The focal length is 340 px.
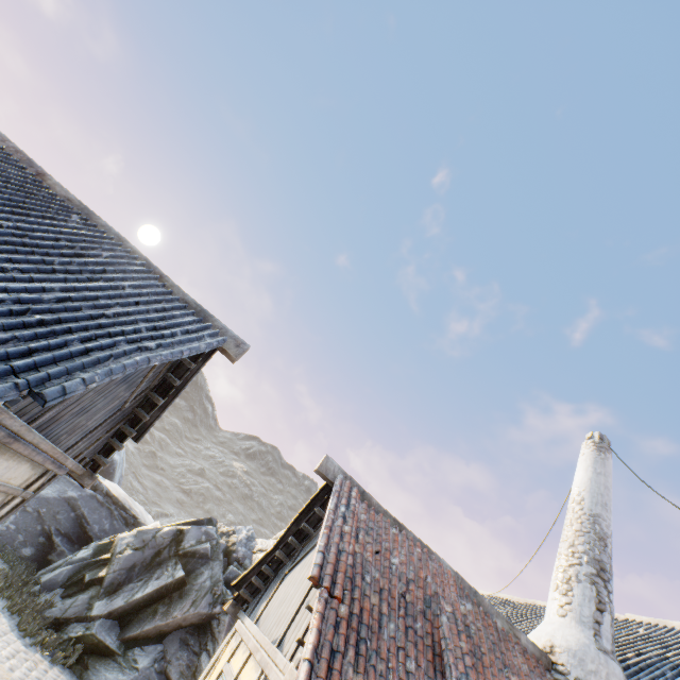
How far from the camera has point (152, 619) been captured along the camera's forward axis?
9.55 m

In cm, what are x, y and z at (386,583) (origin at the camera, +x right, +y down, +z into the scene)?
(71, 372, 519)

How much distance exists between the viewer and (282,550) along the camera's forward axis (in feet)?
22.6

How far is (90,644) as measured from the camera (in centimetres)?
877

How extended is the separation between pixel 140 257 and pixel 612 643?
39.5 ft

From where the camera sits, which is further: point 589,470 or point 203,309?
point 589,470

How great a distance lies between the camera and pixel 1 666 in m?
6.57

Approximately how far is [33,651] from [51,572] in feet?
12.0

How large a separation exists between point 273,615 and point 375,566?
1863 mm

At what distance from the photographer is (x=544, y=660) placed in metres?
6.56

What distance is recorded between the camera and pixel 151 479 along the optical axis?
162ft

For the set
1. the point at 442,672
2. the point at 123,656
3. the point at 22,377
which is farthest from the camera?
the point at 123,656

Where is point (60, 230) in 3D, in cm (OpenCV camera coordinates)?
(-438, -172, 532)

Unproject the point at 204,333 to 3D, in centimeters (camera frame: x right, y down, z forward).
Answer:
(-233, -12, 585)

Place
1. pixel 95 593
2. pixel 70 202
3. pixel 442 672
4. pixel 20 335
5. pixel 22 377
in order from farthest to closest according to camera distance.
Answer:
1. pixel 95 593
2. pixel 70 202
3. pixel 442 672
4. pixel 20 335
5. pixel 22 377

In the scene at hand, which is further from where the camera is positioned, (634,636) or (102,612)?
(102,612)

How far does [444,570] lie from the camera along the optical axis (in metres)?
6.62

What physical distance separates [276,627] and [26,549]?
11705 millimetres

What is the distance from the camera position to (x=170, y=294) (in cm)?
619

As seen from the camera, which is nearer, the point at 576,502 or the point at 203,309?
the point at 203,309

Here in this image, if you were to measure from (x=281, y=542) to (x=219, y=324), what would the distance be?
4545 millimetres

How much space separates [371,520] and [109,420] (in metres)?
4.88

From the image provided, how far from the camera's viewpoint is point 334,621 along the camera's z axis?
4.01 m
